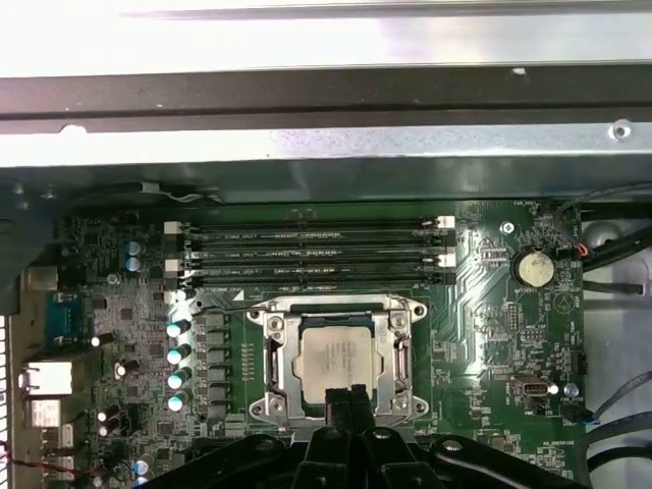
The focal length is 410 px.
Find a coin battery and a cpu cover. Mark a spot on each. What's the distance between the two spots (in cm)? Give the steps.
Coin battery: at (532, 267), depth: about 22.6 cm
Cpu cover: at (267, 351), depth: about 22.6 cm
Offset in the image plane: about 15.6 cm
Depth offset = 22.6 - 22.6 = 0.0 cm
Total distance = sqrt(offset in the image plane^2 + depth offset^2) = sqrt(15.6^2 + 0.0^2) = 15.6 cm
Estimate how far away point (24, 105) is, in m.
0.08
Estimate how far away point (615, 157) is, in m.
0.09
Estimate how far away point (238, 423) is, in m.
0.23
